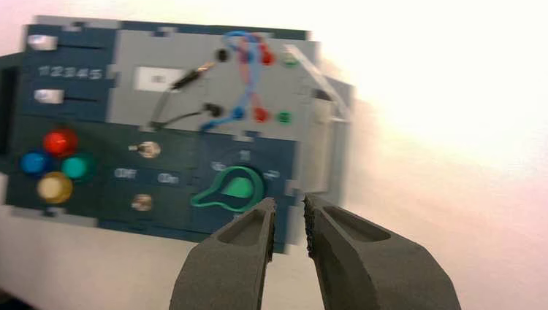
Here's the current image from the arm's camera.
Camera-to-green knob at pixel column 231, row 189 range?
Answer: The photo places the green knob at pixel column 231, row 189 at a depth of 10.8 inches.
Give me the range from the camera to the surface at column 388, row 33.
Answer: Along the camera's viewing axis, the surface at column 388, row 33 is 14.0 inches out.
Would you say the surface at column 514, row 258 sits under 9 inches away from the camera?
Answer: no
whether the surface at column 286, row 109 is farther from the viewer than the surface at column 515, row 302
Answer: no
what is distance of the surface at column 378, row 1 to the camera
Answer: The surface at column 378, row 1 has a depth from the camera of 14.1 inches.
